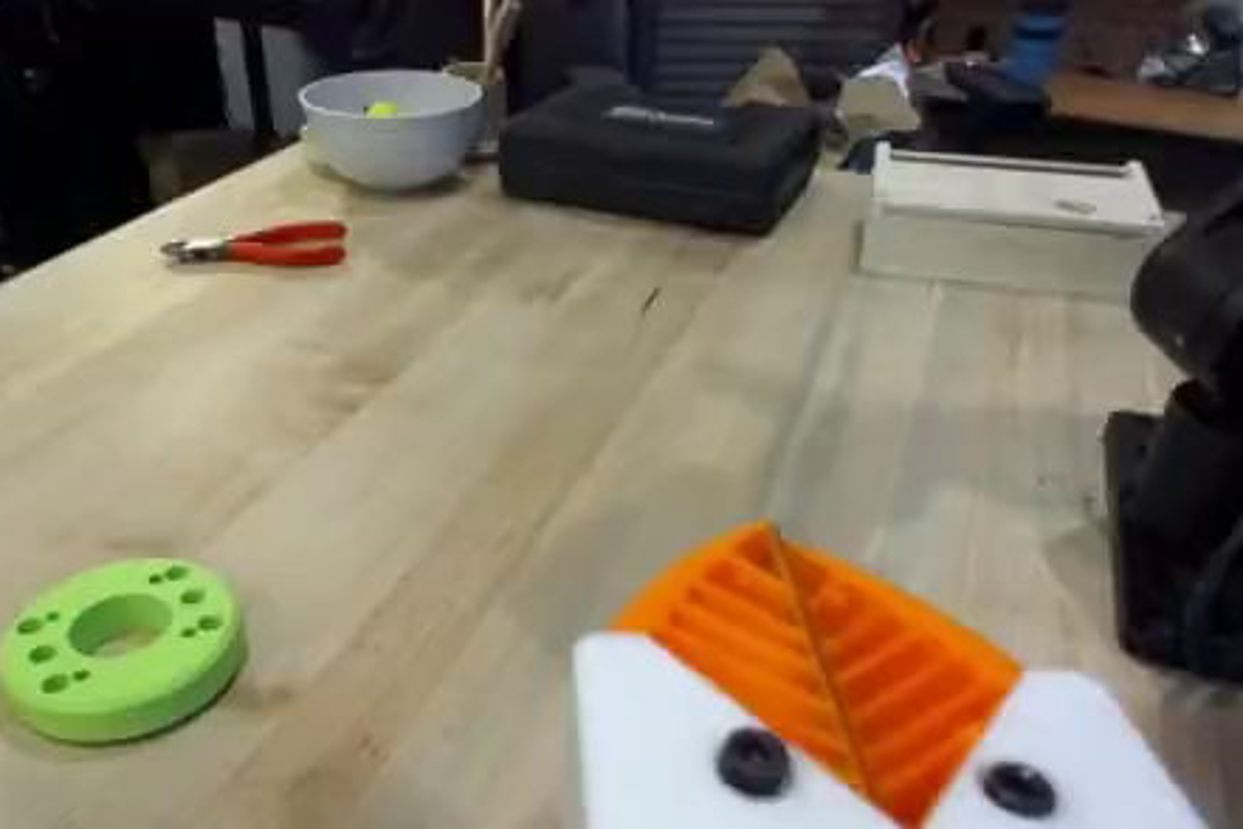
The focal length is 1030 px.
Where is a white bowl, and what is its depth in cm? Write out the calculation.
Location: (393, 122)
Edge pixels: (302, 129), (480, 129)
Size in the image = 480 − 302 = 178 px
Real size ≈ 14.6 cm
Depth = focal length × real size ÷ size in the image = 1030 × 14.6 ÷ 178 = 84.5 cm
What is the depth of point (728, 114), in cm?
84.3
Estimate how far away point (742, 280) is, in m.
0.721
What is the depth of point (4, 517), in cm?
48.8
